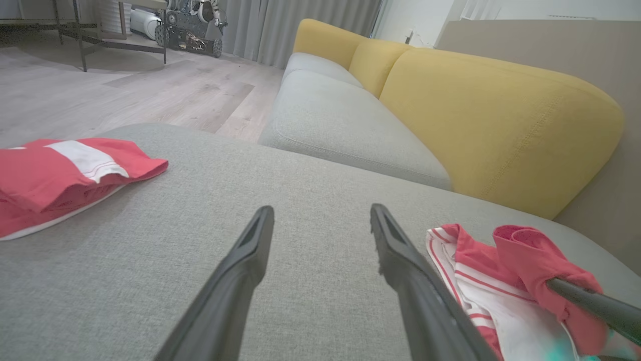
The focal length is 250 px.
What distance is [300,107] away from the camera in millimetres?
748

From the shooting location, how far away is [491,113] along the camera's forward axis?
67.6 cm

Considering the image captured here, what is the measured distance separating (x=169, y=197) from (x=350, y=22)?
3.677 metres

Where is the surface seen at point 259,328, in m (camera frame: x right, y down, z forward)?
(-0.045, 0.101, 0.178)

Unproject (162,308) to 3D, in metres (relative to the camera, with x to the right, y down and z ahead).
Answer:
(-0.113, 0.083, 0.171)

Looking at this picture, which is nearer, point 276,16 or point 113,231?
point 113,231

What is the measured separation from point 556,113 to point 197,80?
210.9 cm

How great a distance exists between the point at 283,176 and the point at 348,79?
162.3 cm

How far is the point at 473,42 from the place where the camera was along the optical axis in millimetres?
1288

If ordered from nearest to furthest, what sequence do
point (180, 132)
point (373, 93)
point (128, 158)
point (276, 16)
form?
point (128, 158) < point (180, 132) < point (373, 93) < point (276, 16)

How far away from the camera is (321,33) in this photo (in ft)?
8.125

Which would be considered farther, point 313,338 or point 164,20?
point 164,20

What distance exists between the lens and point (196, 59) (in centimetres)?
244.0

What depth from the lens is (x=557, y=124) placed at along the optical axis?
21.67 inches

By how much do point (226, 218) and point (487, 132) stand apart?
0.730 metres

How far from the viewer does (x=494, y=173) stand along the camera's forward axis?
646 mm

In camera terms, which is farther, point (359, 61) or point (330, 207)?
point (359, 61)

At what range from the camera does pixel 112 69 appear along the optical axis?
1.551 meters

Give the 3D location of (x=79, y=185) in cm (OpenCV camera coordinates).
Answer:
(-19.9, -0.5, 19.3)

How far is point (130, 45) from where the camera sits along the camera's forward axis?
5.801 ft

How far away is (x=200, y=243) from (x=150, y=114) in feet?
4.238

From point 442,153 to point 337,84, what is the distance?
681 mm

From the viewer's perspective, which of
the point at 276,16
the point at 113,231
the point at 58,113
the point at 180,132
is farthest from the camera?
the point at 276,16
